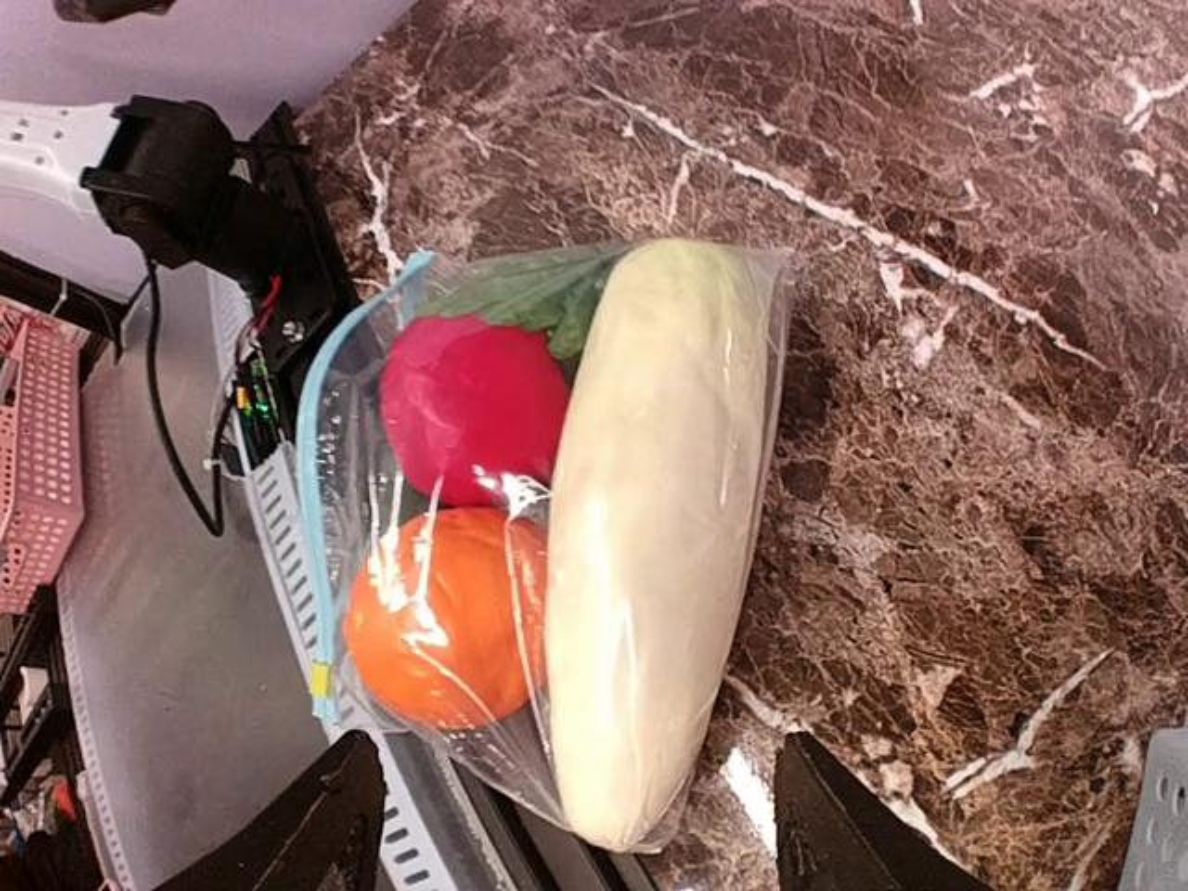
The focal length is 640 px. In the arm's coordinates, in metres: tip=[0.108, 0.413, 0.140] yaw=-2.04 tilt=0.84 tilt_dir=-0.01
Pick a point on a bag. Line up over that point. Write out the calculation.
Bag: pixel (539, 431)
Spot straight below the gripper: (715, 706)
Error right in the picture ≈ -0.052 m
Error up in the picture ≈ 0.087 m
Picture right, in the arm's axes = (cos(yaw), sin(yaw)) = (cos(-2.04), sin(-2.04)) = (-0.452, -0.892)
Picture up, in the arm's axes = (-sin(yaw), cos(yaw)) = (0.892, -0.452)
Move = error right × picture right + error up × picture up = -0.052 × (-0.452, -0.892) + 0.087 × (0.892, -0.452) = (0.101, 0.007) m
Goal = tip + move = (0.108, 0.413) + (0.101, 0.007) = (0.209, 0.420) m
Distance to move = √(0.101² + 0.007²) = 0.101 m
Lined up to begin with (within 0.02 m)? 0.101 ≥ 0.02, so no
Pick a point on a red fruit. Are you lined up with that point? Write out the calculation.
Red fruit: pixel (476, 394)
Spot straight below the gripper: (715, 706)
Error right in the picture ≈ -0.068 m
Error up in the picture ≈ 0.098 m
Picture right, in the arm's axes = (cos(yaw), sin(yaw)) = (cos(-2.04), sin(-2.04)) = (-0.452, -0.892)
Picture up, in the arm's axes = (-sin(yaw), cos(yaw)) = (0.892, -0.452)
Move = error right × picture right + error up × picture up = -0.068 × (-0.452, -0.892) + 0.098 × (0.892, -0.452) = (0.118, 0.016) m
Goal = tip + move = (0.108, 0.413) + (0.118, 0.016) = (0.226, 0.429) m
Distance to move = √(0.118² + 0.016²) = 0.119 m
Lined up (within 0.02 m)? 0.119 ≥ 0.02, so no
